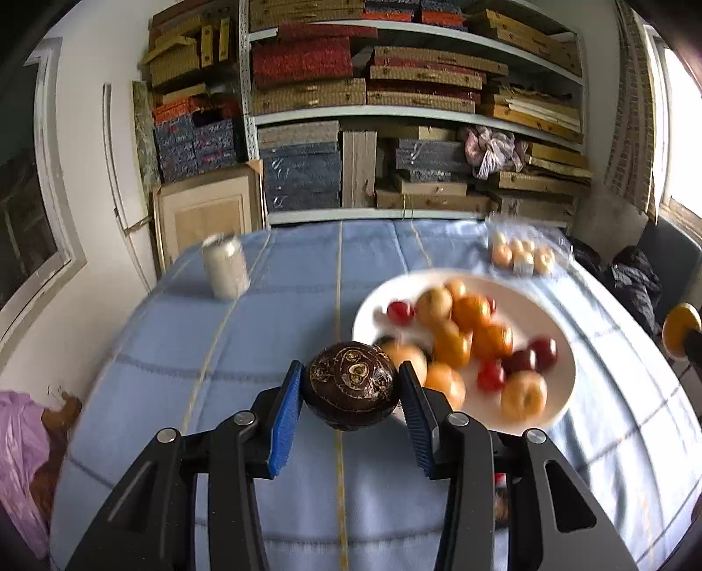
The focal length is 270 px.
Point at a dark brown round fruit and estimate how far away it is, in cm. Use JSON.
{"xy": [351, 390], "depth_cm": 10.2}
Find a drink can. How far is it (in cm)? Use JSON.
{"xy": [225, 272], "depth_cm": 36.1}
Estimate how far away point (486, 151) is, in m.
1.034
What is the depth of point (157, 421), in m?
0.210
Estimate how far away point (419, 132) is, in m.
1.094
